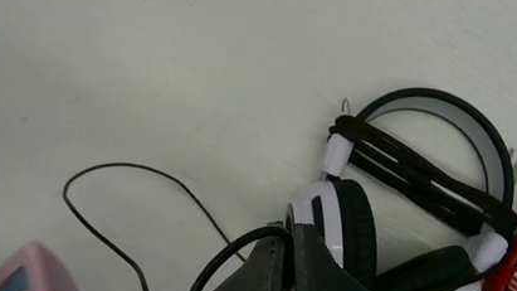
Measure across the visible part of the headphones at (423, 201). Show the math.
Actual size ≈ 14.8 cm
Opposite edges: (326, 150), (507, 245)
Size in pixels = √((507 - 326)² + (245 - 150)²) = 204 px
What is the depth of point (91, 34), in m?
0.417
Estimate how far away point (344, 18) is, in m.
0.429
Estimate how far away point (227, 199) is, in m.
0.406
